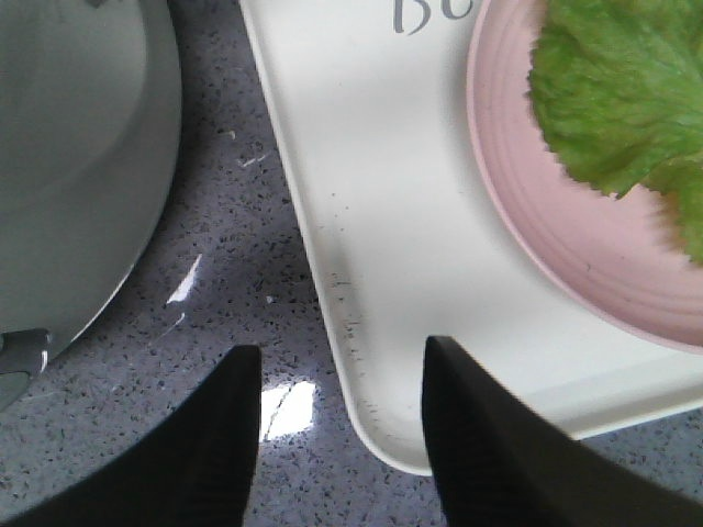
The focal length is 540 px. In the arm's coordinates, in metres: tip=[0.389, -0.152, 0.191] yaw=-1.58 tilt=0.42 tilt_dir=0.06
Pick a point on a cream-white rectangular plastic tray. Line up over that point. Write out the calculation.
Cream-white rectangular plastic tray: pixel (413, 255)
Spot straight below the gripper: (340, 322)
Offset right in the image: about 0.031 m
Offset up in the image: about 0.028 m
Image right, in the arm's axes = (cos(yaw), sin(yaw)) = (cos(-1.58), sin(-1.58)) = (-0.009, -1.000)
Image up, in the arm's axes = (-sin(yaw), cos(yaw)) = (1.000, -0.009)
Move = offset right * image right + offset up * image up = 0.031 * (-0.009, -1.000) + 0.028 * (1.000, -0.009) = (0.028, -0.031) m
New position = tip + move = (0.389, -0.152) + (0.028, -0.031) = (0.417, -0.183) m
Length of the move = sqrt(0.028^2 + (-0.031)^2) = 0.042 m
Lined up already (within 0.02 m)? 0.042 >= 0.02, so no
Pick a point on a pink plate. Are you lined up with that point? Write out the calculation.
Pink plate: pixel (611, 251)
Spot straight below the gripper: (340, 322)
Offset right in the image: about 0.115 m
Offset up in the image: about 0.030 m
Image right, in the arm's axes = (cos(yaw), sin(yaw)) = (cos(-1.58), sin(-1.58)) = (-0.009, -1.000)
Image up, in the arm's axes = (-sin(yaw), cos(yaw)) = (1.000, -0.009)
Move = offset right * image right + offset up * image up = 0.115 * (-0.009, -1.000) + 0.030 * (1.000, -0.009) = (0.029, -0.115) m
New position = tip + move = (0.389, -0.152) + (0.029, -0.115) = (0.418, -0.267) m
Length of the move = sqrt(0.029^2 + (-0.115)^2) = 0.119 m
Lined up (within 0.02 m)? 0.119 >= 0.02, so no
